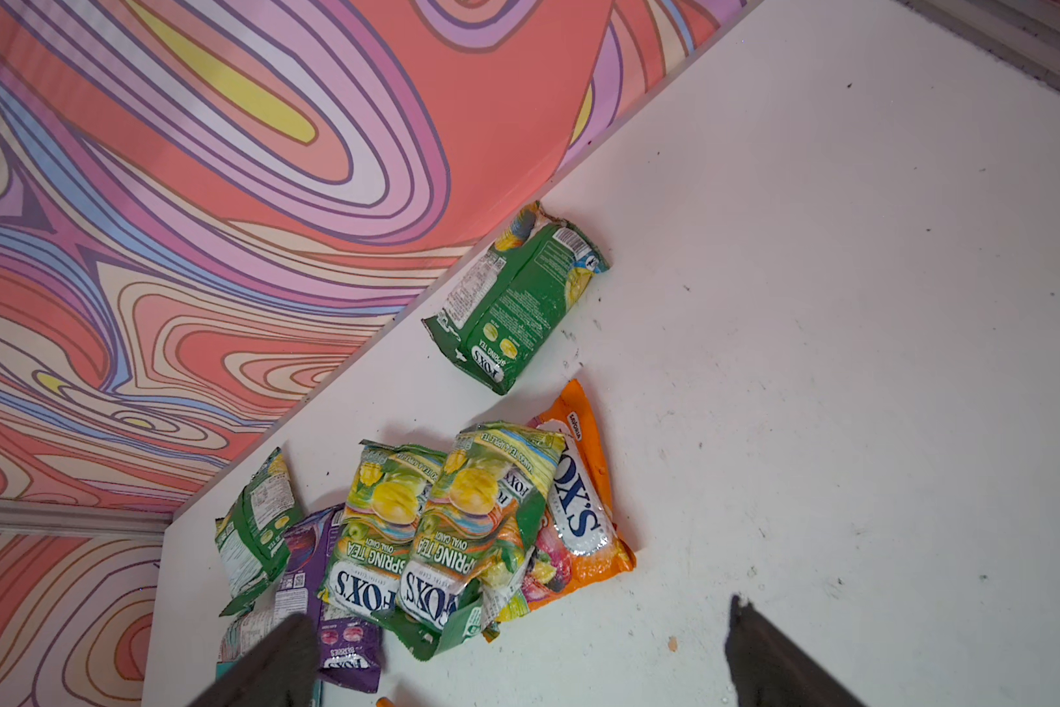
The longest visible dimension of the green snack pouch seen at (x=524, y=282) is 0.159 m.
